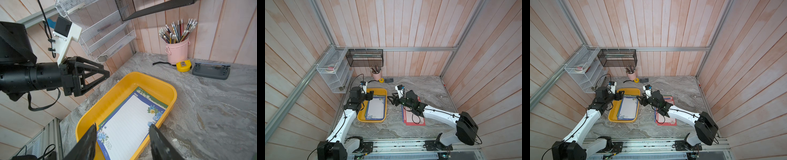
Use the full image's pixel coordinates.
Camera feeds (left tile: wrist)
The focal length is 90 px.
### What depth would a depth sensor at the camera report for the sheet near [129, 121] in mm? Number only.
349

### left or right of the jaws: the sheet near [129, 121]
right

